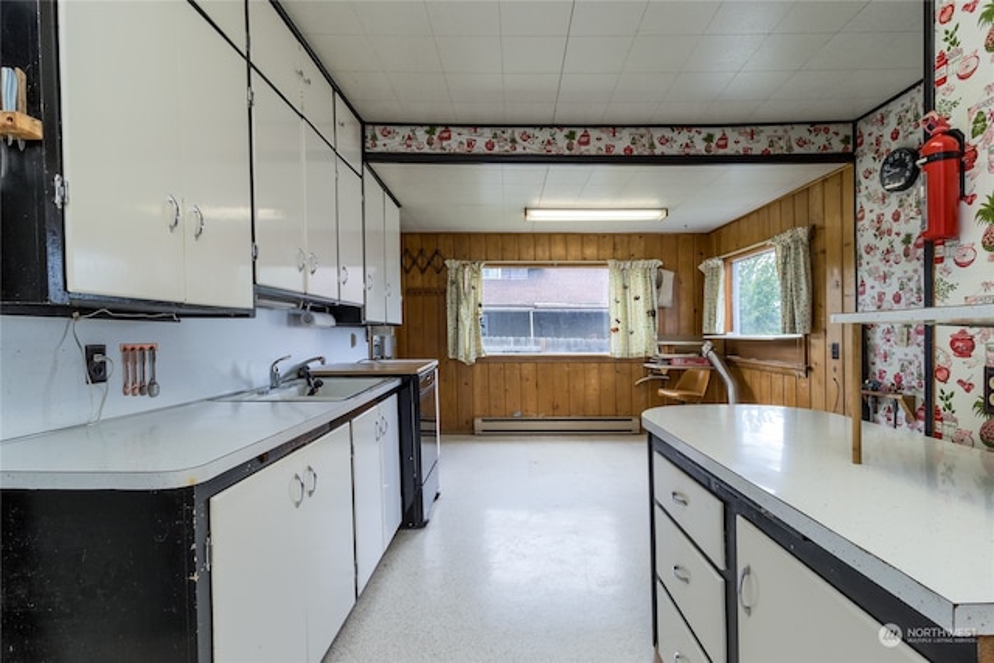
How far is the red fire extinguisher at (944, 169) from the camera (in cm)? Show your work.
Edges: (942, 116), (936, 243)
Actual size ≈ 34.8 cm
Apparent size = sqrt((942 - 936)^2 + (243 - 116)^2) = 127 px
Focal length ≈ 450 px
Depth = focal length * actual size / apparent size = 450 * 34.8 / 127 = 123.3 cm
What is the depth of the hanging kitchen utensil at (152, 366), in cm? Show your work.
Edges: (154, 345), (154, 397)
Actual size ≈ 17.9 cm
Apparent size = 397 - 345 = 52 px
Depth = focal length * actual size / apparent size = 450 * 17.9 / 52 = 154.9 cm
